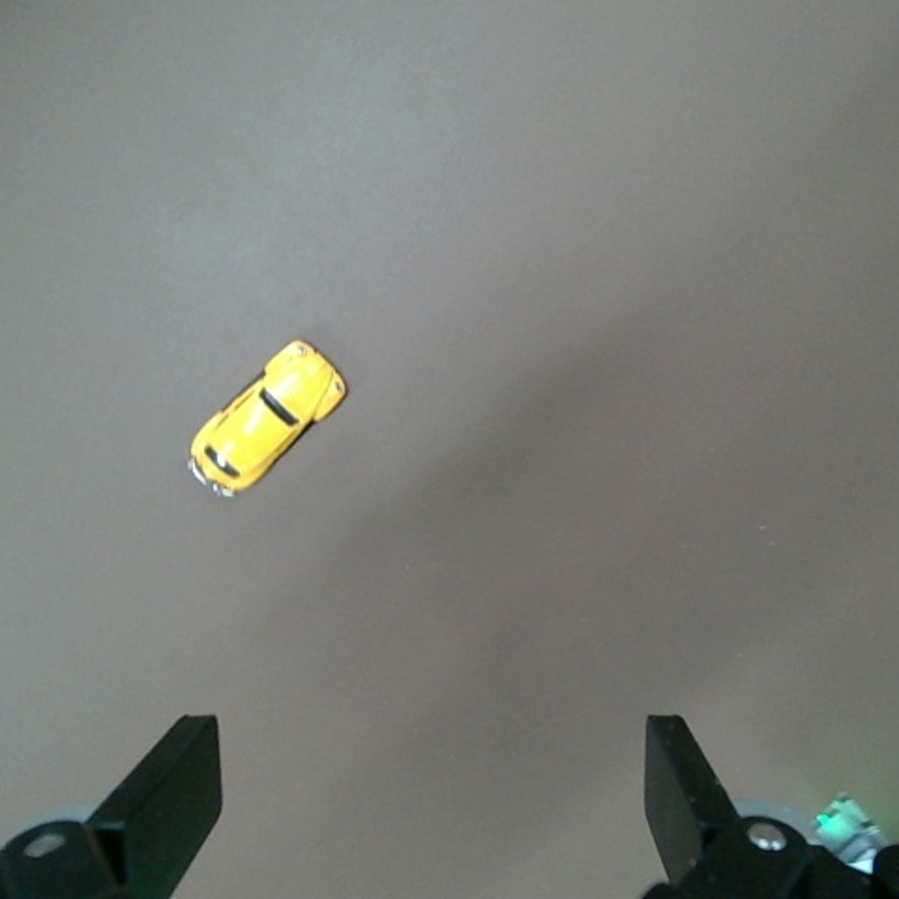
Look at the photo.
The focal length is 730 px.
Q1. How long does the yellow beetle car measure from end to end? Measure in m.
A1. 0.113m.

